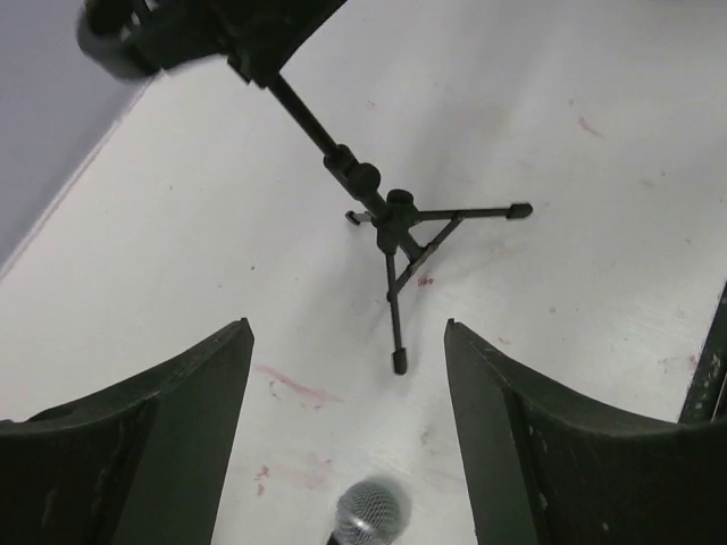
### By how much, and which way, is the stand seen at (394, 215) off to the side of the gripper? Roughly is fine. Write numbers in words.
Right: three centimetres

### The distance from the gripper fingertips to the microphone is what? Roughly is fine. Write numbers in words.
Twenty-four centimetres

